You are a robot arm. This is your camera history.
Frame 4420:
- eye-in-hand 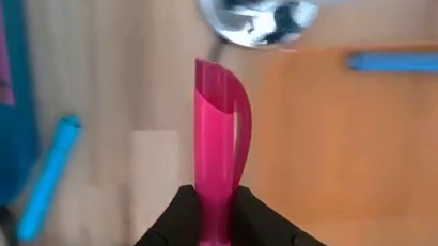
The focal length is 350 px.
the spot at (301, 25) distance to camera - 293 mm
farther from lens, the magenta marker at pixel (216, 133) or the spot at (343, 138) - the spot at (343, 138)
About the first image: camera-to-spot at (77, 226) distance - 308 mm
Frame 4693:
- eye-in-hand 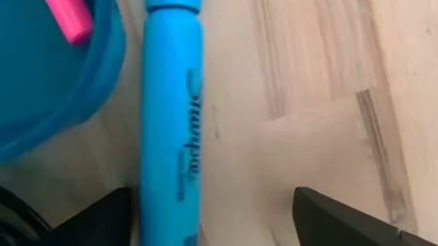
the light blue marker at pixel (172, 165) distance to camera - 85 mm
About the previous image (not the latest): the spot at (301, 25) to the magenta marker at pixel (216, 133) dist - 226 mm
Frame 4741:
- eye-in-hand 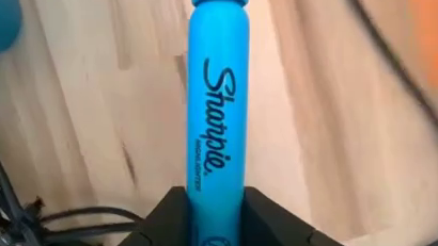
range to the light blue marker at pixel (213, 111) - 88 mm
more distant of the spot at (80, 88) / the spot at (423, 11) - the spot at (423, 11)
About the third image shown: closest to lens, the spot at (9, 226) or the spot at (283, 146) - the spot at (9, 226)
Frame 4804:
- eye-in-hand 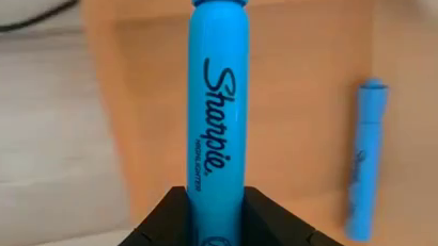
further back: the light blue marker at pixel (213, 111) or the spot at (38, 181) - the spot at (38, 181)
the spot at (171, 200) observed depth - 92 mm
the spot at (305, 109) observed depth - 250 mm
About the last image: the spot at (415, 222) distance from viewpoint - 307 mm
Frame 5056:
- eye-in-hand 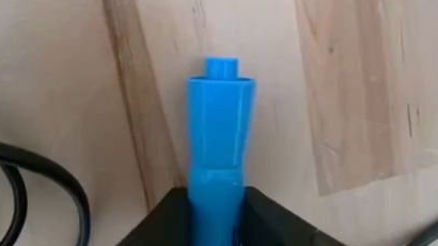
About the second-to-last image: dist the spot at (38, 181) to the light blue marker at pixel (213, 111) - 174 mm
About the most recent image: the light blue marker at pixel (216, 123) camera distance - 88 mm
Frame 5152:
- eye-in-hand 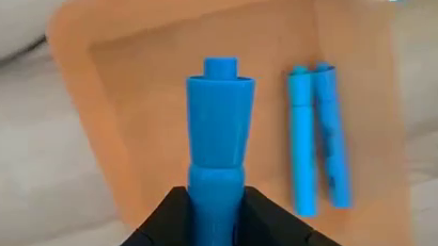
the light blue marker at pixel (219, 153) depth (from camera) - 90 mm
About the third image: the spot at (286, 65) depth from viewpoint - 190 mm
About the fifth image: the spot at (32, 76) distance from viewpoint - 87 mm
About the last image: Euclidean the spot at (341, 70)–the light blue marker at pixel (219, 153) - 222 mm
